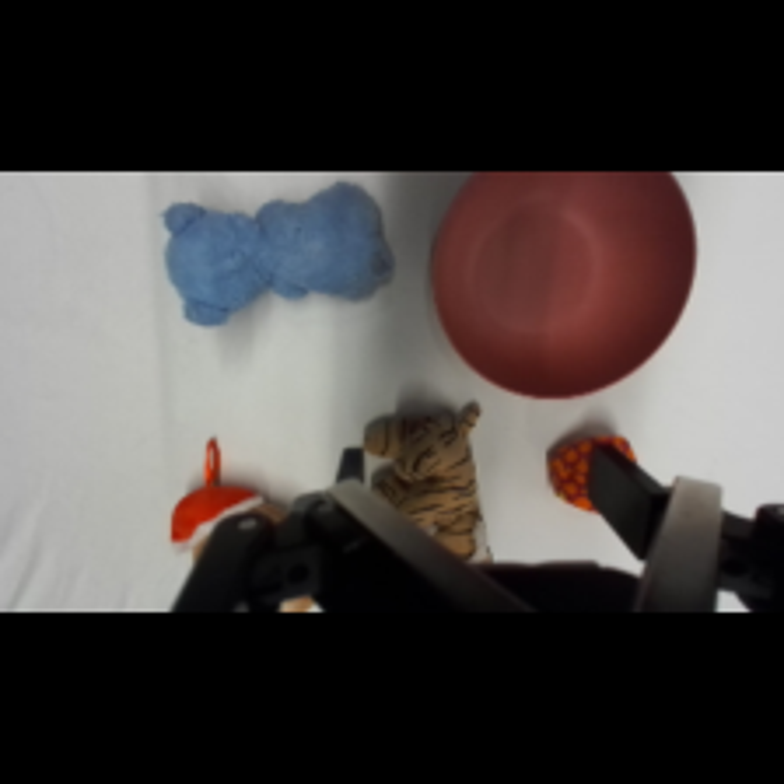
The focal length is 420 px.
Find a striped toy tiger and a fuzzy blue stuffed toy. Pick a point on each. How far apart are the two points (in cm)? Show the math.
Striped toy tiger: at (432, 481), depth ~ 32.0 cm
Fuzzy blue stuffed toy: at (334, 243), depth ~ 28.9 cm
Offset across the image ~ 18.3 cm
Depth offset = 32.0 - 28.9 = 3.1 cm
Distance = sqrt(offset across the image**2 + depth offset**2) = sqrt(18.3**2 + 3.1**2) = 18.6 cm
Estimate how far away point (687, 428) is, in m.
0.364
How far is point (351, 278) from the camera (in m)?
0.299
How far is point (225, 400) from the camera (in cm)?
36.3
